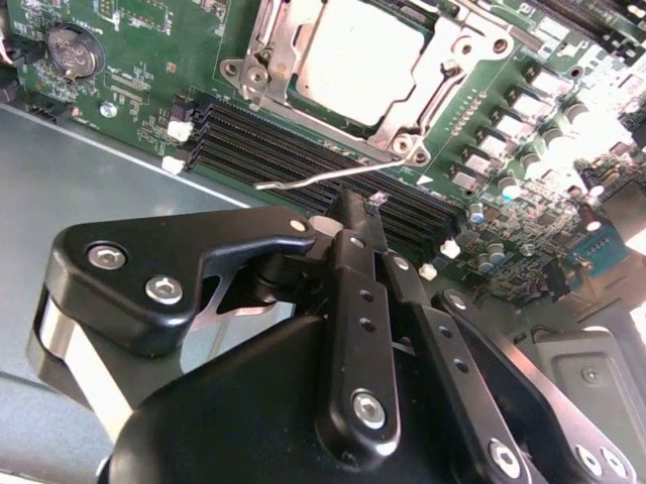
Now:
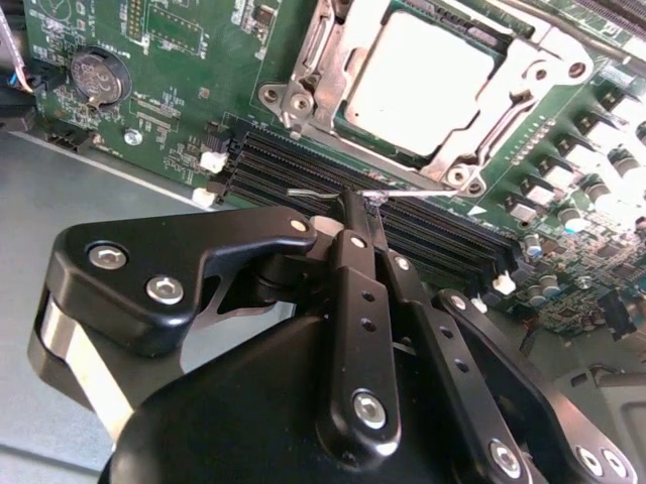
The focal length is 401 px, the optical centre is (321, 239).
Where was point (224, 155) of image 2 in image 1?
[189, 125]
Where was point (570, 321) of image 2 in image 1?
[520, 289]
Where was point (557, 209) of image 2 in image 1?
[497, 178]
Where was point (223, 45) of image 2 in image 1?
[186, 23]
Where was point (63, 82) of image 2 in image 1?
[42, 56]
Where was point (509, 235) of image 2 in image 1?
[455, 204]
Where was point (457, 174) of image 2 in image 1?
[402, 144]
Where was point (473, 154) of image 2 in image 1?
[415, 125]
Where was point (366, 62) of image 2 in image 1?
[312, 37]
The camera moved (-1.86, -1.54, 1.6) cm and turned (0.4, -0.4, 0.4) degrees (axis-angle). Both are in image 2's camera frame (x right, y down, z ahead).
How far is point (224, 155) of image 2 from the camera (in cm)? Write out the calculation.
Match in image 1: (189, 125)
Lens distortion: small
Without the rotation = (189, 125) rotated by (-0.4, 0.4, -0.4) degrees = (192, 129)
Disparity in x = 192 - 224 = -32 px
Pixels from centre = 192 - 321 = -129 px
Depth = (focal length * move right - pixels from centre * move ahead) / disparity = (401 * (-1.86) - (-129) * 1.6) / (-32) = (-745.86 - (-206.4)) / (-32) = -539.46 / (-32) = 16.9 cm
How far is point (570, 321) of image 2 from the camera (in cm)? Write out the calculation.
Match in image 1: (520, 289)
Lens distortion: small
Without the rotation = (520, 289) rotated by (-0.4, 0.4, -0.4) degrees = (524, 291)
Disparity in x = 524 - 570 = -46 px
Pixels from centre = 524 - 321 = 203 px
Depth = (focal length * move right - pixels from centre * move ahead) / disparity = (401 * (-1.86) - 203 * 1.6) / (-46) = (-745.86 - 324.8) / (-46) = -1070.66 / (-46) = 23.3 cm
